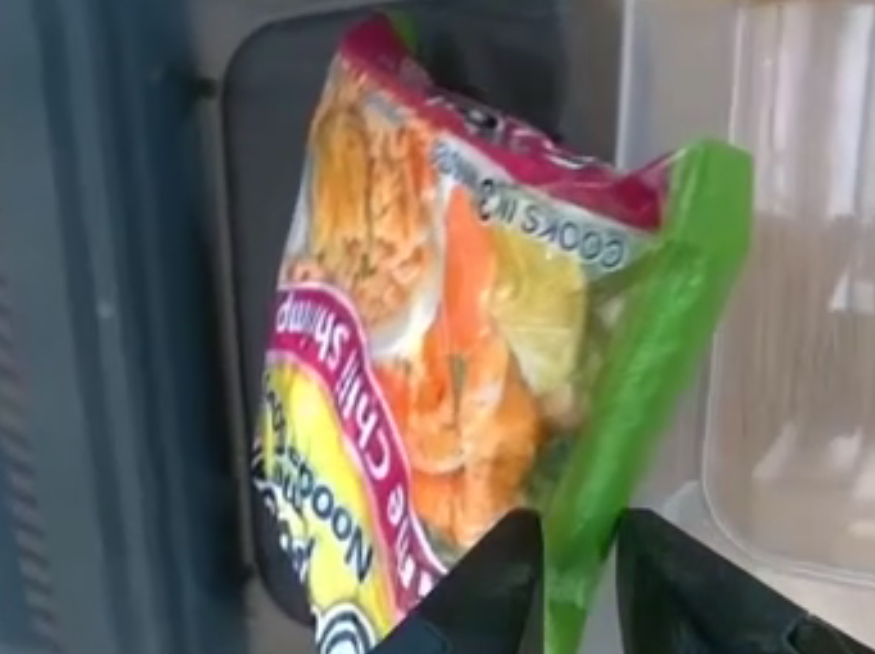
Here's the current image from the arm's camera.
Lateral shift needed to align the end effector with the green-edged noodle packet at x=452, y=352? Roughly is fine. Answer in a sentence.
The left/right displacement of the green-edged noodle packet at x=452, y=352 relative to the tool tip is 2 cm to the left.

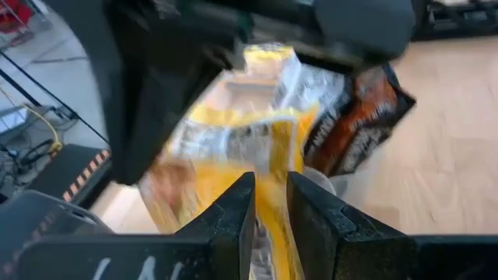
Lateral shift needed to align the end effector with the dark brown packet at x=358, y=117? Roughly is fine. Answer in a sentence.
The left/right displacement of the dark brown packet at x=358, y=117 relative to the tool tip is 6 cm to the right.

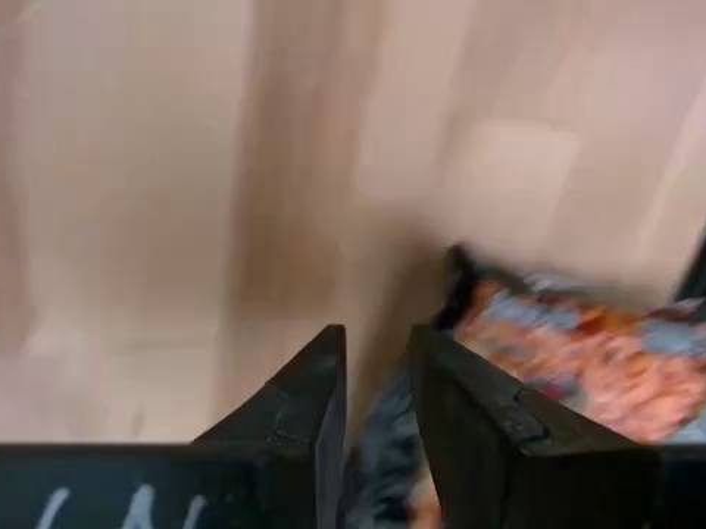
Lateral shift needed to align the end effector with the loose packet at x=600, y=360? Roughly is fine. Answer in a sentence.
The left/right displacement of the loose packet at x=600, y=360 relative to the tool tip is 6 cm to the right.

